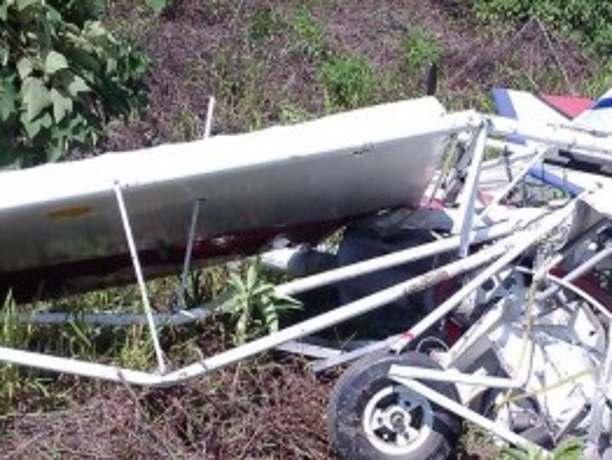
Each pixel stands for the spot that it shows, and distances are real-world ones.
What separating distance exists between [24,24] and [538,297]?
2463 millimetres

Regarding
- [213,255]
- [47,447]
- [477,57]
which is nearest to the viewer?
[47,447]

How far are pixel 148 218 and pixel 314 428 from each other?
0.91 m

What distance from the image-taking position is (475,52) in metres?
11.3

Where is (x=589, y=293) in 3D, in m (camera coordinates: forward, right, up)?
(4.49, 1.02, -0.22)

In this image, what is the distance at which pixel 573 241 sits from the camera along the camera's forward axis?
14.4 feet

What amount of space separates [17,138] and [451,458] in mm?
2359

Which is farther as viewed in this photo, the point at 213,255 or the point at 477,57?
the point at 477,57

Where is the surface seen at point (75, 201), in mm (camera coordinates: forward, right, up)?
(3997, -694, 81)

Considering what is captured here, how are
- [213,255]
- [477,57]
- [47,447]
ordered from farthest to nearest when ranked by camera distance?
[477,57], [213,255], [47,447]

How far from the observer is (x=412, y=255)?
178 inches

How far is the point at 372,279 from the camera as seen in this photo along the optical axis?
5.03 m

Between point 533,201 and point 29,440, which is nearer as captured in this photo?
point 29,440

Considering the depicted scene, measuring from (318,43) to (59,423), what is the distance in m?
6.89

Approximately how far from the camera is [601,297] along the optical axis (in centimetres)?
456

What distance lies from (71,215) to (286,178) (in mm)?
727

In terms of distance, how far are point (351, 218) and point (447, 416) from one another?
1.29 meters

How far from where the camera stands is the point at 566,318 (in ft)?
14.3

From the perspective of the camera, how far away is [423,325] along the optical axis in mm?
4268

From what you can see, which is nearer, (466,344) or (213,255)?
(466,344)

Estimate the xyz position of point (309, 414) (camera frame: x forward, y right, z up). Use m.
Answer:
(4.37, 0.01, -0.64)

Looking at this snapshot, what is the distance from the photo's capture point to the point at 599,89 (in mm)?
10551

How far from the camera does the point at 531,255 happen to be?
4.64 meters
